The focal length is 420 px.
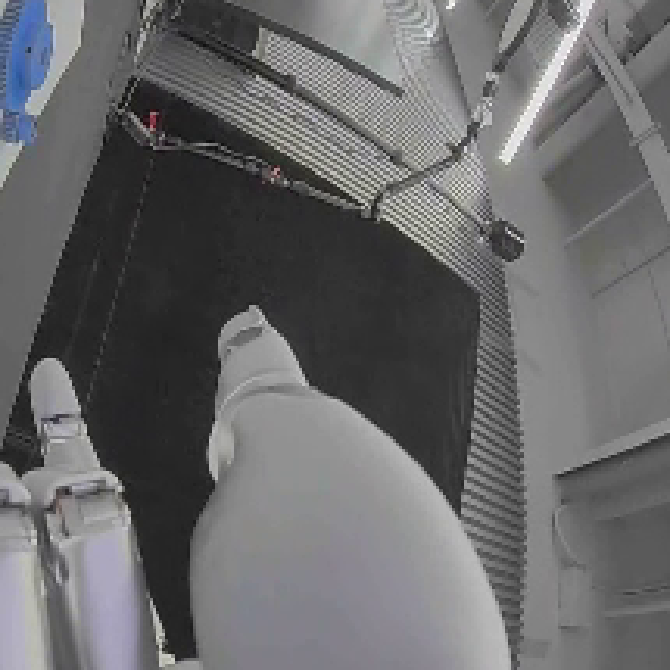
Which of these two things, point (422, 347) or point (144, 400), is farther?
point (422, 347)

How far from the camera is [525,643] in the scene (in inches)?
62.63

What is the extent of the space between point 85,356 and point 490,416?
157.4cm

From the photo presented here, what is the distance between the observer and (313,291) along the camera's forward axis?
1.154m

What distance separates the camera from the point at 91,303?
800 mm

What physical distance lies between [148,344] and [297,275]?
43.5cm

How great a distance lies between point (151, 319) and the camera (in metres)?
0.874

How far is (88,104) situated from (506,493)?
1.825 metres

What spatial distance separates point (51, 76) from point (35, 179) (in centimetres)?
8.6

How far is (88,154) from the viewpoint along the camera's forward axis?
0.534m

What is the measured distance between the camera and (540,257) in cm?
263.3

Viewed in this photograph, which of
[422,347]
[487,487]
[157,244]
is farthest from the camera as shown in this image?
[487,487]

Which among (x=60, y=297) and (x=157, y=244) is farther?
(x=157, y=244)

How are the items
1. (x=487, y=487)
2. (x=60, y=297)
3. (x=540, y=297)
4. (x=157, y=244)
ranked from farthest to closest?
1. (x=540, y=297)
2. (x=487, y=487)
3. (x=157, y=244)
4. (x=60, y=297)

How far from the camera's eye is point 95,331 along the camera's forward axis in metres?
0.792

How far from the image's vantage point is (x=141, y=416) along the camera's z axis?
0.817 metres

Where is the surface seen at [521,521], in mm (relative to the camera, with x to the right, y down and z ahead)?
(865, 610, 1775)

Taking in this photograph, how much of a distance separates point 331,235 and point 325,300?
16.6cm

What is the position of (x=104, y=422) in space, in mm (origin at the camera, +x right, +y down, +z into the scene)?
(-471, 139, 765)

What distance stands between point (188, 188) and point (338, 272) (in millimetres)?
453

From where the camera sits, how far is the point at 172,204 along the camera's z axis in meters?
0.962

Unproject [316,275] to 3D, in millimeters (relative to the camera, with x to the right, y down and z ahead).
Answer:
(-49, -129, 1170)

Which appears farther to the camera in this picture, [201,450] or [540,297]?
[540,297]
